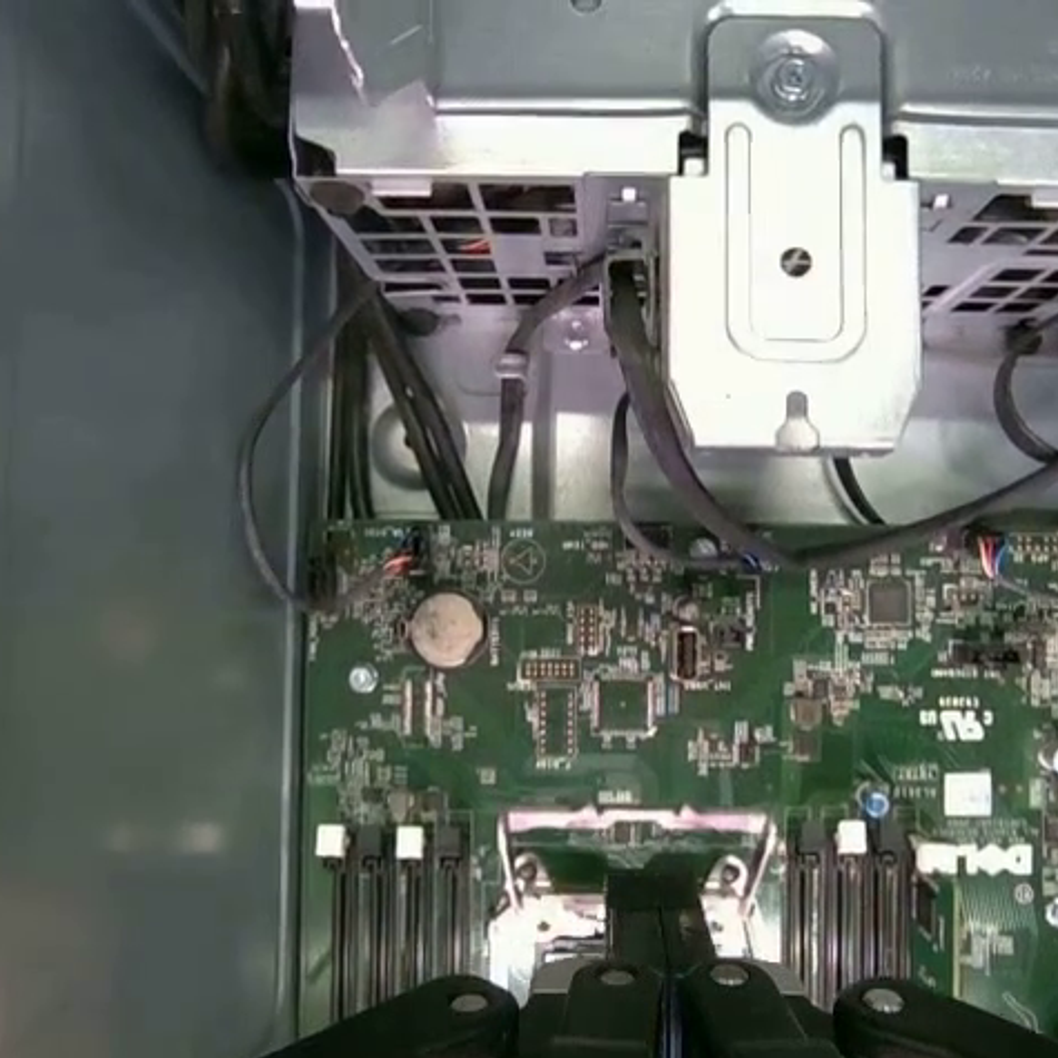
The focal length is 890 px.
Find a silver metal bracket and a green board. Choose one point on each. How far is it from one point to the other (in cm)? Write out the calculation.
Silver metal bracket: at (794, 232), depth ≈ 16.8 cm
Green board: at (631, 684), depth ≈ 24.6 cm
Gap in the image plane ≈ 10.3 cm
Depth gap = 24.6 - 16.8 = 7.8 cm
Distance = √(gap in the image plane² + depth gap²) = √(10.3² + 7.8²) = 12.9 cm
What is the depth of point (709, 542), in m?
0.25
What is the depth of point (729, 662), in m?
0.25
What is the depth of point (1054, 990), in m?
0.24
